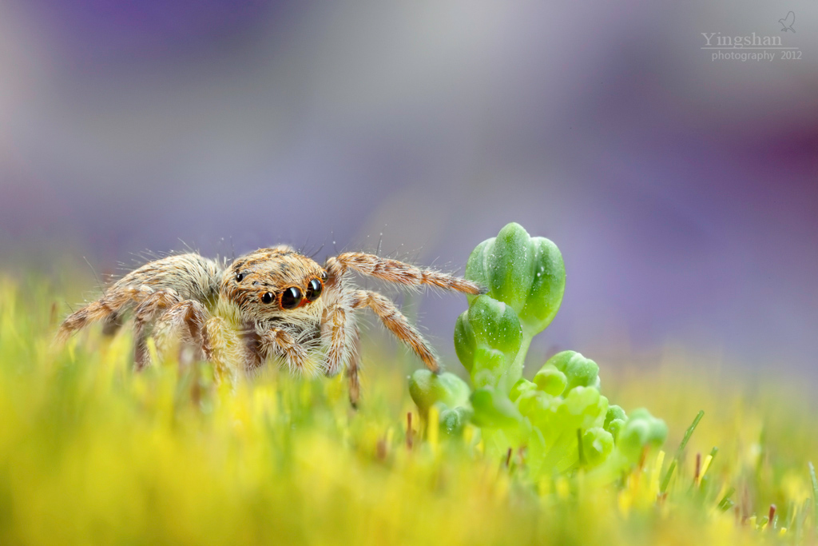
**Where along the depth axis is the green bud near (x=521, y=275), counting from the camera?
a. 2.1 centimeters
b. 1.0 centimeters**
a. 2.1 centimeters

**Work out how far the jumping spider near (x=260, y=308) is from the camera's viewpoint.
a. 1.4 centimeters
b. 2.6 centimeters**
b. 2.6 centimeters

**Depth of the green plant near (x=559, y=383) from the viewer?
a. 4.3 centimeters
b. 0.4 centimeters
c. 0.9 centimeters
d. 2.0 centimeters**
d. 2.0 centimeters

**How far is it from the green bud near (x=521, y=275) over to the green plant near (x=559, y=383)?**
0.3 centimeters

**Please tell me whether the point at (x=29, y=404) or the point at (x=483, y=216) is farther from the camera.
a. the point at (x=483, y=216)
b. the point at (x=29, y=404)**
a. the point at (x=483, y=216)

